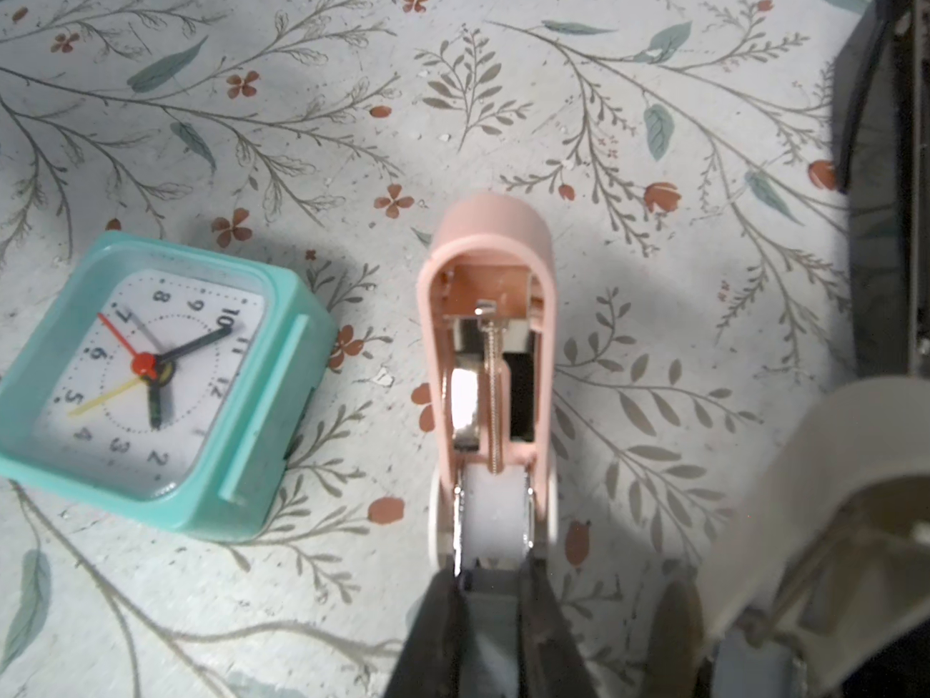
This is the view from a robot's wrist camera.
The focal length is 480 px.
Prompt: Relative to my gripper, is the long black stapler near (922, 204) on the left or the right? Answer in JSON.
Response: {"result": "right"}

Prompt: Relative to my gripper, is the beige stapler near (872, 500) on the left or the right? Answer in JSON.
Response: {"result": "right"}

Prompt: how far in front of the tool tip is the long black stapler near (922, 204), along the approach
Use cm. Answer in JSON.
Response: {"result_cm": 5.7}

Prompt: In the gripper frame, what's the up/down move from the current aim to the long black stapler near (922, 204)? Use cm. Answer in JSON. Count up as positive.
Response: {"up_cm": 5.8}

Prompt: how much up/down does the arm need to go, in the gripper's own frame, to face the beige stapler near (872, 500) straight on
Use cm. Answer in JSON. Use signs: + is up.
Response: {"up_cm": 4.0}

